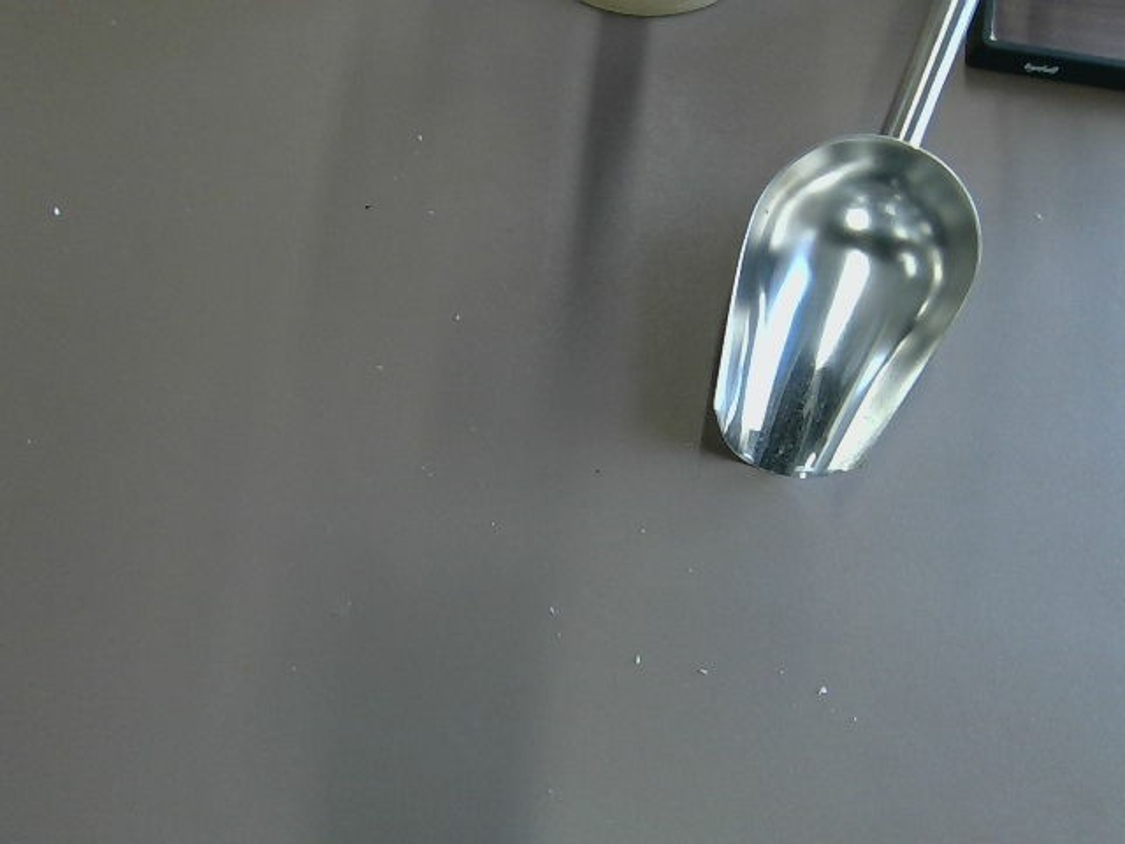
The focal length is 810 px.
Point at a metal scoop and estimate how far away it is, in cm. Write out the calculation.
Location: (844, 315)
Opposite edges: (774, 179), (966, 296)
Span in the image = sqrt((966 - 774)**2 + (296 - 179)**2) = 225 px
Actual span ~ 9.5 cm
Depth = focal length * actual span / span in the image = 810 * 9.5 / 225 = 34.2 cm
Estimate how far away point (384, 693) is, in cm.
35.3
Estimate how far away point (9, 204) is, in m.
0.391
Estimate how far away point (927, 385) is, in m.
0.376
